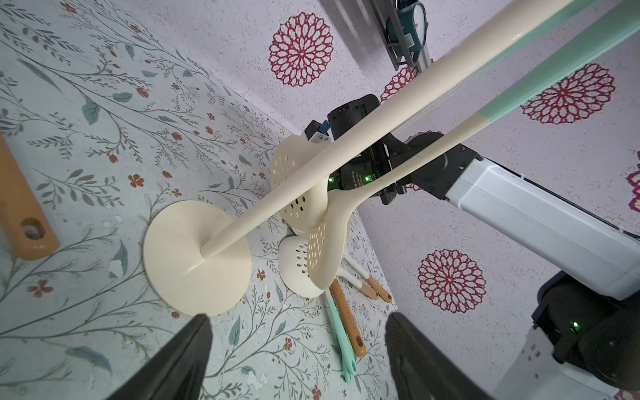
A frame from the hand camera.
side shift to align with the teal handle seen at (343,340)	right 0.068 metres
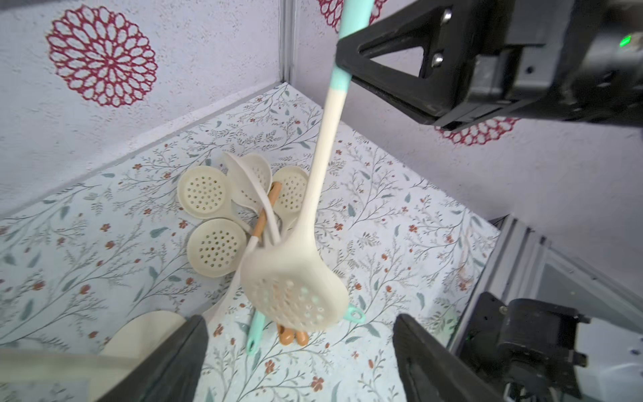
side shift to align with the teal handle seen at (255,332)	left 0.079 metres
